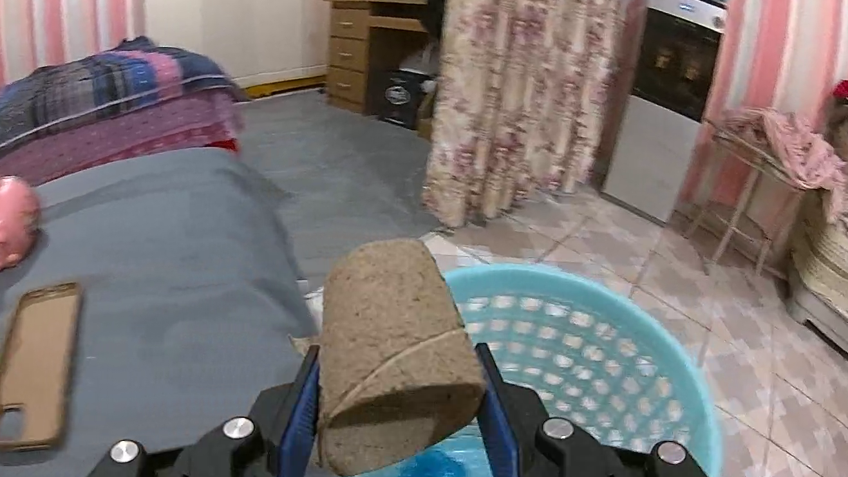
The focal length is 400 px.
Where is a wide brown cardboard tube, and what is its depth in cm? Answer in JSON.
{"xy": [400, 369], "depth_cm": 9.0}
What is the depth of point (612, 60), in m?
1.245
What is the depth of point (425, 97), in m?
2.007
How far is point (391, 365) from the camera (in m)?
0.091
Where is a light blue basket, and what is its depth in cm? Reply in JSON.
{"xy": [604, 366], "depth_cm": 29.2}
